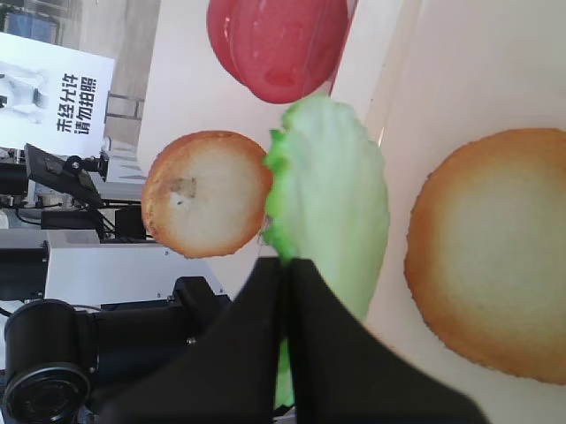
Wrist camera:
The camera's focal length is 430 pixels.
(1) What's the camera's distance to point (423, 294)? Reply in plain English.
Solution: The camera sees point (423, 294) at a depth of 7.8 in.
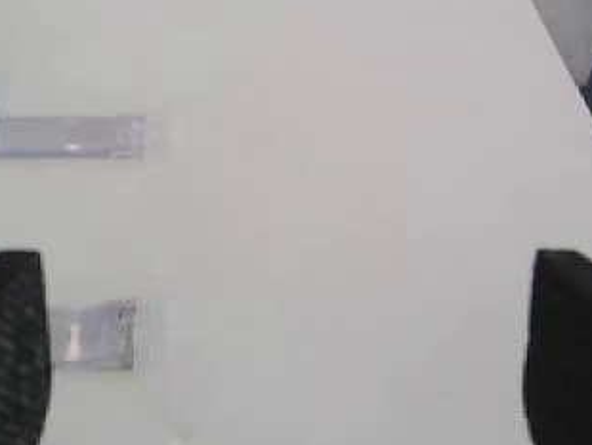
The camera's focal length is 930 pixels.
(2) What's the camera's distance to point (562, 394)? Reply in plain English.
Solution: The camera sees point (562, 394) at a depth of 4.4 in.
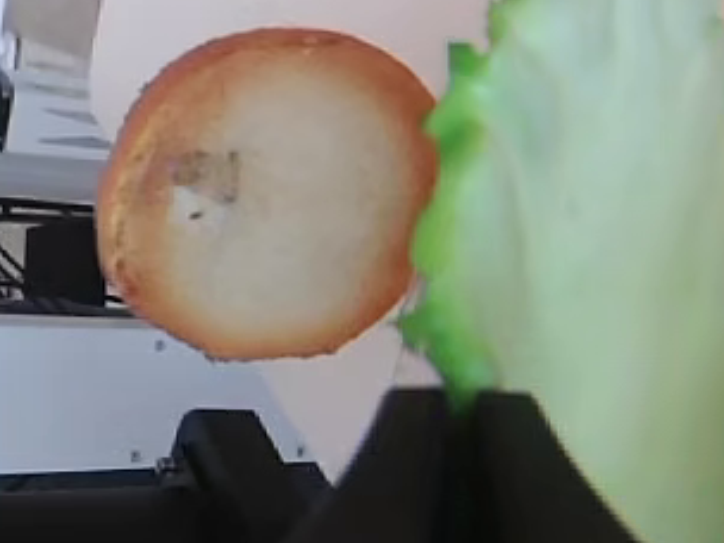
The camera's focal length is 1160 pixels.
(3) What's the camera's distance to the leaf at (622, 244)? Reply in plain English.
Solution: The camera sees the leaf at (622, 244) at a depth of 6.4 in.
